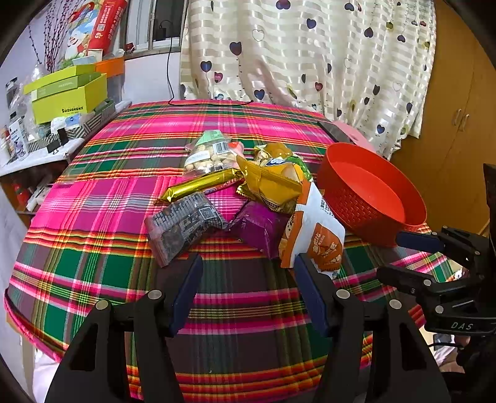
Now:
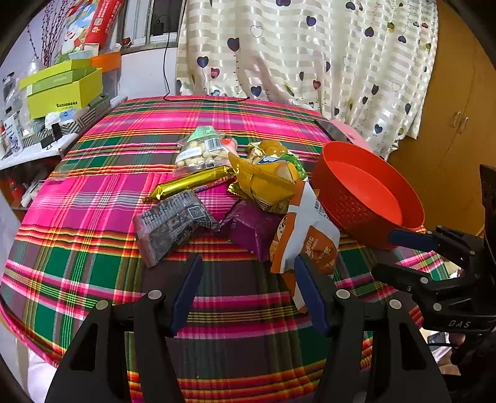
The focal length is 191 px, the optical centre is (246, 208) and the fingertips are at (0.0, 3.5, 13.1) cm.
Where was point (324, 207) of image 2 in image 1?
[330, 206]
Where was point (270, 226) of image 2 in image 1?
[279, 225]
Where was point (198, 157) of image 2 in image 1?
[207, 160]
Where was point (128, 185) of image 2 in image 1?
[138, 188]
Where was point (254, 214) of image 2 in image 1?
[262, 213]
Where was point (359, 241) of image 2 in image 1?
[364, 239]
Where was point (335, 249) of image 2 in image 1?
[341, 245]
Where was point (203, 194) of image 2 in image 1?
[212, 196]
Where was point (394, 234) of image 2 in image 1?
[401, 236]
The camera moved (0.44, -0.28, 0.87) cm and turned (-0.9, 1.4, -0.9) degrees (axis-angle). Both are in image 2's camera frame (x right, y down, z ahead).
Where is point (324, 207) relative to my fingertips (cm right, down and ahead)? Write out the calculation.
Match in image 1: (330, 206)
Lens distortion: small
Without the rotation = (330, 206) rotated by (0.9, -1.4, 0.9) degrees = (325, 204)
Shift in y = 204 - 207 = -3 px, too small to triangulate
Depth by eye ≈ 25.0 cm
Right of the camera ≈ 10.8 cm
Down from the camera ≈ -0.1 cm
From the fingertips = (right, down, depth) - fingertips = (10.8, -0.1, 25.0) - (0.0, 3.5, 13.1) = (10.8, -3.6, 11.9) cm
Is that point where the fingertips would close? no
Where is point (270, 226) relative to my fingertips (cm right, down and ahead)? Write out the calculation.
Match in image 1: (279, 225)
Lens distortion: small
Without the rotation = (279, 225) rotated by (0.9, -1.4, 0.9) degrees = (274, 222)
Shift in x = 274 - 270 = 4 px, too small to triangulate
Depth by eye ≈ 18.3 cm
Right of the camera = (x - centre x) * depth / focal length = (270 - 246) * 18.3 / 191 = 2.3 cm
Down from the camera = (y - centre y) * depth / focal length = (226 - 208) * 18.3 / 191 = 1.7 cm
From the fingertips = (right, down, depth) - fingertips = (2.3, 1.7, 18.3) - (0.0, 3.5, 13.1) = (2.3, -1.8, 5.2) cm
Is that point where the fingertips would close? no
